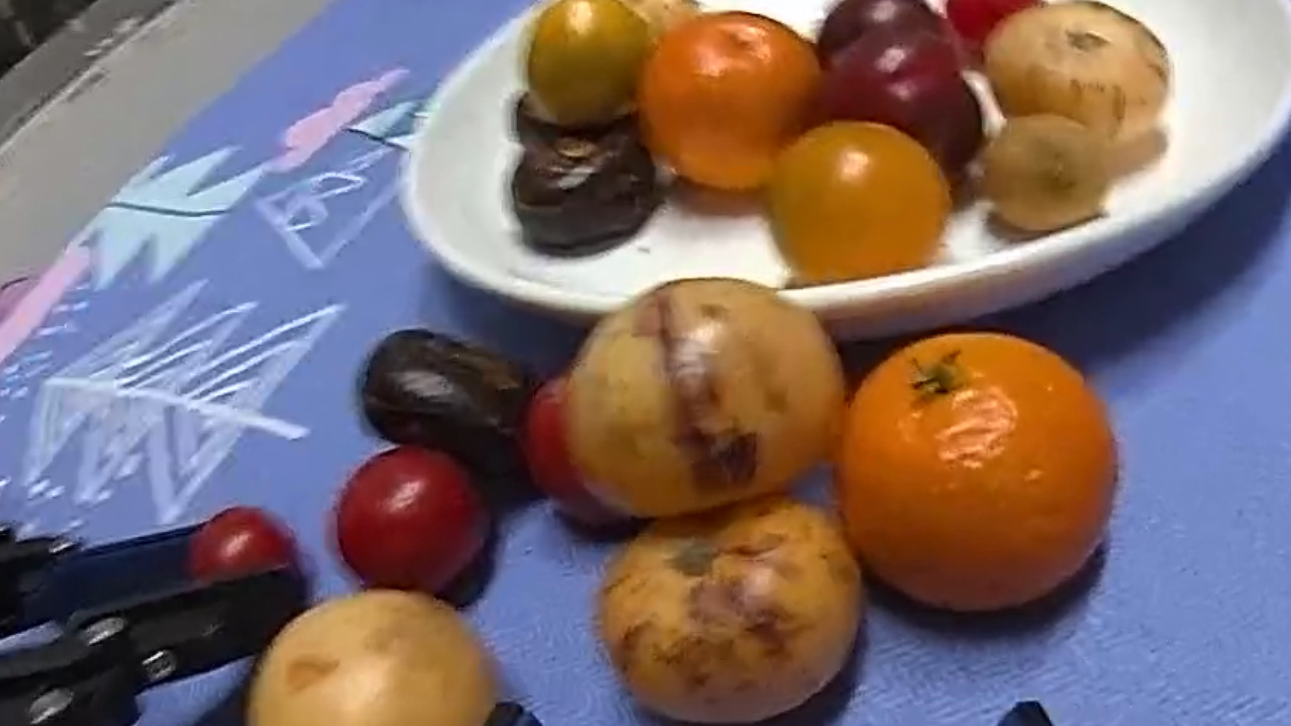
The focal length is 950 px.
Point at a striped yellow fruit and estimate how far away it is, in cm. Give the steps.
Pixel: (730, 609)
Edge pixels: (605, 648), (863, 588)
Span in pixels = √((863 - 605)² + (648 - 588)²) = 265 px
True span ≈ 3.9 cm
Distance = focal length × true span / span in pixels = 950 × 3.9 / 265 = 14.0 cm
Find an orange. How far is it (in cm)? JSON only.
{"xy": [976, 471], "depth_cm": 13.3}
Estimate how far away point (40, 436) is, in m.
0.285
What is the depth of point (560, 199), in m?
0.228
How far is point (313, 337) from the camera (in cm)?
26.8
